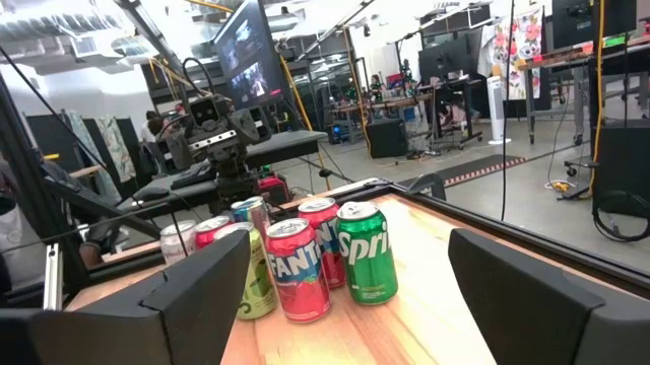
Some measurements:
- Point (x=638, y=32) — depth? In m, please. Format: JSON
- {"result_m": 2.41}
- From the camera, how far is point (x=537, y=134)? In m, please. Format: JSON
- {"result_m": 4.36}
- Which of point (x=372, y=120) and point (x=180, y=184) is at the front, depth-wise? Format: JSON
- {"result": "point (x=180, y=184)"}
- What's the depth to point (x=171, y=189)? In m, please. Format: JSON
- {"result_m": 1.19}
